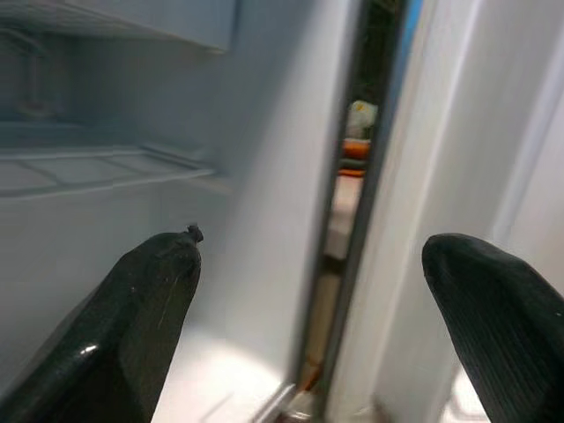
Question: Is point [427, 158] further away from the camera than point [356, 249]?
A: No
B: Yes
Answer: A

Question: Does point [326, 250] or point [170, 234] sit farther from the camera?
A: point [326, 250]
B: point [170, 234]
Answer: A

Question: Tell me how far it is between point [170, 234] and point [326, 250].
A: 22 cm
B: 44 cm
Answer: A

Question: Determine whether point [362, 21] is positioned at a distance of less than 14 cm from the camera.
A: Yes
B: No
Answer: B

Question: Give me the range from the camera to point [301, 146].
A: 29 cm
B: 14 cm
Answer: A

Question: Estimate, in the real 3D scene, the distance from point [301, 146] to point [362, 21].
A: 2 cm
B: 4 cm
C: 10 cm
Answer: C

